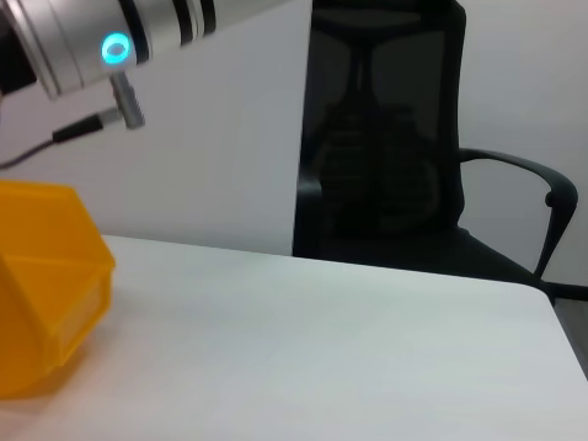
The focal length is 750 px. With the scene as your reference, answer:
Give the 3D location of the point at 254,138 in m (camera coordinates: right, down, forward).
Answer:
(-0.045, -0.091, 0.839)

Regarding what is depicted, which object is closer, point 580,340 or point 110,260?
point 110,260

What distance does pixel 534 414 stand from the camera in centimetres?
53.5

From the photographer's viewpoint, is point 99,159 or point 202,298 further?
point 99,159

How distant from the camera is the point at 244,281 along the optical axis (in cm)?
74.3

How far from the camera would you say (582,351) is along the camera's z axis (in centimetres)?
245.6

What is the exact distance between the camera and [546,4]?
2465 millimetres

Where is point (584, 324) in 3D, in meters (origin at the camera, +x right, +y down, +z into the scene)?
(1.020, 0.367, 2.666)

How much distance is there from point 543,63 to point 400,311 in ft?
6.690

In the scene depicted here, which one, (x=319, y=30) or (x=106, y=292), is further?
(x=319, y=30)

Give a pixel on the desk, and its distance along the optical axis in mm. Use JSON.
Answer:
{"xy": [357, 407], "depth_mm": 525}

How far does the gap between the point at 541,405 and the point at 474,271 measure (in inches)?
44.64

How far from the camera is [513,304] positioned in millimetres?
736

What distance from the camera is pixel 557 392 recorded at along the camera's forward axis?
571 millimetres

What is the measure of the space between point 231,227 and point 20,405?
1.346ft

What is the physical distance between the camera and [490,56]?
8.263 ft

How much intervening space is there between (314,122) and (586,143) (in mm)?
1186

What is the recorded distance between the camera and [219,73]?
82.0 centimetres
